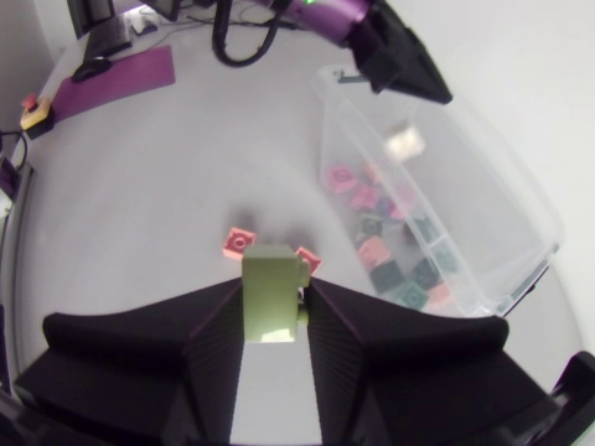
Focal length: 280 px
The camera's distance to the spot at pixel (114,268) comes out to 30.5 cm.
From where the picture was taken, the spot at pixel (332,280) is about 33.6 cm away.
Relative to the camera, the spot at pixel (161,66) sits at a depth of 55.3 cm.
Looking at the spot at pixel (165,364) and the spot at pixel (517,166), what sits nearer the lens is the spot at pixel (165,364).
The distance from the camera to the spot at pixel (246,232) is 33.1 cm.
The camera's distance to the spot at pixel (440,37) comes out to 48.9 cm.
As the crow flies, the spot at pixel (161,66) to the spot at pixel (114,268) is 51.7 cm.
